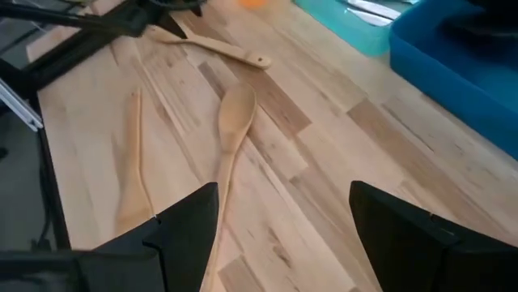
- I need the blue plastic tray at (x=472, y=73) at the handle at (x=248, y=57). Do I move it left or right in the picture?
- left
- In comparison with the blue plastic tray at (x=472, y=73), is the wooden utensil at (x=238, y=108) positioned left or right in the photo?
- left
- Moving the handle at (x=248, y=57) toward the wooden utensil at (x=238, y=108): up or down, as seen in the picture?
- down
